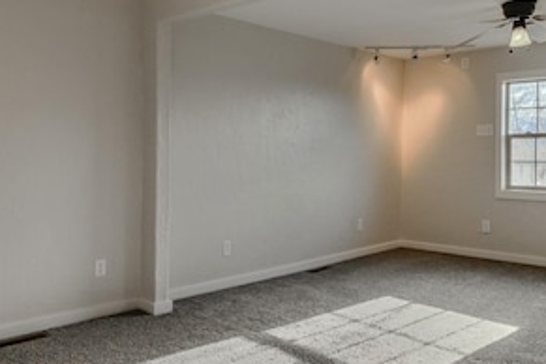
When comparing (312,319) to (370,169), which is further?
(370,169)

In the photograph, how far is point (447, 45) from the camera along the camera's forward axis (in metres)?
6.31

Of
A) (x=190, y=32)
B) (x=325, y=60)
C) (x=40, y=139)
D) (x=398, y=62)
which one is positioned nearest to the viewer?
(x=40, y=139)

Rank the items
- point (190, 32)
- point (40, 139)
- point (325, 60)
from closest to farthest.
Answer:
point (40, 139) < point (190, 32) < point (325, 60)

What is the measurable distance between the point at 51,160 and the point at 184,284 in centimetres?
160

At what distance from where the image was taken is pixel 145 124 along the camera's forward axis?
425 centimetres

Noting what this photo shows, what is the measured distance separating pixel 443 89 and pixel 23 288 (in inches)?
207

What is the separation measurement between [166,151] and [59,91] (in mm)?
909

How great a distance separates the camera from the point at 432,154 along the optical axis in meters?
7.04

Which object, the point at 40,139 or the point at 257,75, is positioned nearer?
the point at 40,139

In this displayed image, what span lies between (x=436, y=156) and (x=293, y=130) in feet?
7.26

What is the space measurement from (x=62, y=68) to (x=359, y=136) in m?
3.72

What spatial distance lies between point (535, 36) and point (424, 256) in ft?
9.25

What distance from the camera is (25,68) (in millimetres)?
3532

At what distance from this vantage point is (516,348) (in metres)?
3.76

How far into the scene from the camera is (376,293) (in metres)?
4.99

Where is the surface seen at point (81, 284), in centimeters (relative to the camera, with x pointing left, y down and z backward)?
(138, 73, -395)

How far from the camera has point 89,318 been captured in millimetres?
3965

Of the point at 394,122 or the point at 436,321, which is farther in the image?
the point at 394,122

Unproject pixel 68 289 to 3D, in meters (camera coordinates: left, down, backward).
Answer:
(1.45, 0.76, -3.87)

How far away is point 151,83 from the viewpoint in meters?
4.17

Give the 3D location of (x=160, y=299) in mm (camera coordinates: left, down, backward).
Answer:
(859, 878, -4202)

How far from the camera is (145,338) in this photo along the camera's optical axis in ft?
12.0
